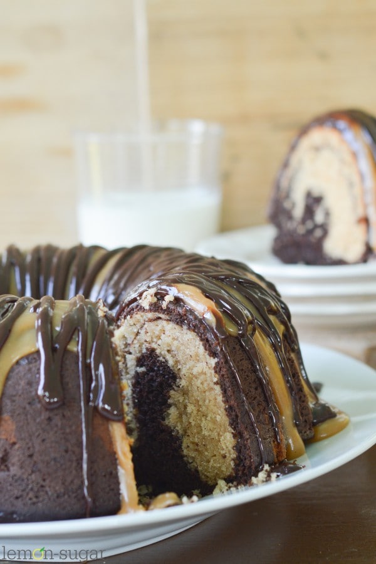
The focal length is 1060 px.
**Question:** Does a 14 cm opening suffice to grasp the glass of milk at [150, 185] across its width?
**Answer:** Yes

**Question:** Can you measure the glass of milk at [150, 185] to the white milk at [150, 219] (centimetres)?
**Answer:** ~3.3 cm

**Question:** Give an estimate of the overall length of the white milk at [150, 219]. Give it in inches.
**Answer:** ~3.1 in

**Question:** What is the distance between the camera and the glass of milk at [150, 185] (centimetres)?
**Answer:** ~61.8 cm

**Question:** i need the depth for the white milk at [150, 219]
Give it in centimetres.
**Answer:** ~59.3 cm

